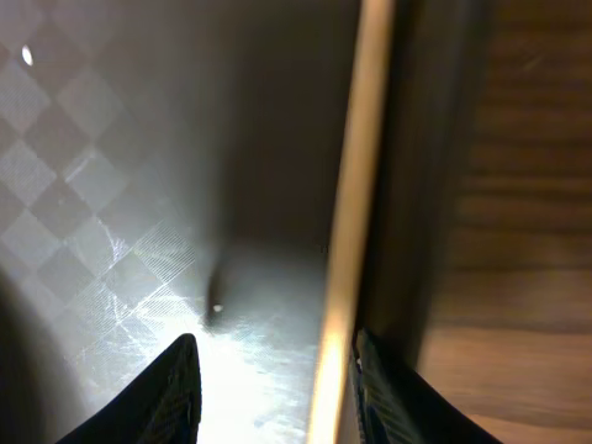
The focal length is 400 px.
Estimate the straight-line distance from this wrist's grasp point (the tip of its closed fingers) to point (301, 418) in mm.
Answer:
29

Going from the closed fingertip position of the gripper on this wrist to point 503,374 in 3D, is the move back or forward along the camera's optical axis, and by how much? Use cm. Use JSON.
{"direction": "forward", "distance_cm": 1.9}

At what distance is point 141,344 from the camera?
0.107 metres

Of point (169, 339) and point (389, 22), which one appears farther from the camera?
point (169, 339)

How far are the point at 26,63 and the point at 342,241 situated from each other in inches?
3.32

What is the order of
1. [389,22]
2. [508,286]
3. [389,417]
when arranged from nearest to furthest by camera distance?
[389,417]
[389,22]
[508,286]

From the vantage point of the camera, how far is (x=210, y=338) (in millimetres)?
107

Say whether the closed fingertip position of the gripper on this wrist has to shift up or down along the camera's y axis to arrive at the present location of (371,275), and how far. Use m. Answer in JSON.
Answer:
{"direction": "up", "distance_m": 0.021}

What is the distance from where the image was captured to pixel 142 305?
104 mm

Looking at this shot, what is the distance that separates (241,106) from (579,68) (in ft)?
0.247

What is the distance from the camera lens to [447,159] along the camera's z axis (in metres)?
0.096

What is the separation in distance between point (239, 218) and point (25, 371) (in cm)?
7.8

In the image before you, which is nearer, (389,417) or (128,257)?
(389,417)

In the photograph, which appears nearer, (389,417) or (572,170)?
(389,417)

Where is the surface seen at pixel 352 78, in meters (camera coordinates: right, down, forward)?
(0.012, -0.032, 0.090)

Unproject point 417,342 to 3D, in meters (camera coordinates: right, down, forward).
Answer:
(0.033, 0.033, 0.110)

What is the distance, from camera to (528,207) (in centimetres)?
10.0

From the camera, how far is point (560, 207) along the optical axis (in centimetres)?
10.0

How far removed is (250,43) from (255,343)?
0.244 ft

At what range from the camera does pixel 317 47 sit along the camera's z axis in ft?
0.287

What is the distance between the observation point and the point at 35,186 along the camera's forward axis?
0.311ft

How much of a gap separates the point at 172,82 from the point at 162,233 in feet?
0.120

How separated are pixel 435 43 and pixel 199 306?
85 mm

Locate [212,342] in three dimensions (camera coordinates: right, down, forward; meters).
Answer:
(-0.023, 0.032, 0.107)

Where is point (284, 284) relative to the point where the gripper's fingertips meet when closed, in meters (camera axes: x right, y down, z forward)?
(0.003, -0.019, 0.008)

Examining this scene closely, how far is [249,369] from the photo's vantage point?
0.358ft

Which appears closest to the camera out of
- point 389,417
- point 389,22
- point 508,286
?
point 389,417
